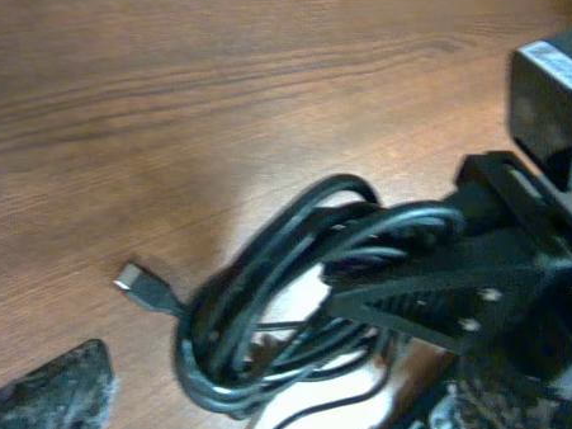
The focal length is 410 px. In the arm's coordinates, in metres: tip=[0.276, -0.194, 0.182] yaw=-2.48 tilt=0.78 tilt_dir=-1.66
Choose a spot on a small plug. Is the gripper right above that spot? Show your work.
Small plug: pixel (146, 288)
Spot straight below the gripper: (115, 293)
Offset right in the image ≈ 0.017 m
Offset up in the image ≈ 0.003 m
Image right, in the arm's axes = (cos(yaw), sin(yaw)) = (cos(-2.48), sin(-2.48)) = (-0.789, -0.614)
Image up, in the arm's axes = (-sin(yaw), cos(yaw)) = (0.614, -0.789)
Move = offset right × image right + offset up × image up = 0.017 × (-0.789, -0.614) + 0.003 × (0.614, -0.789) = (-0.012, -0.013) m
Goal = tip + move = (0.276, -0.194) + (-0.012, -0.013) = (0.264, -0.207) m
Distance to move = √((-0.012)² + (-0.013)²) = 0.018 m
Lined up (within 0.02 m)? 0.018 < 0.02, so yes
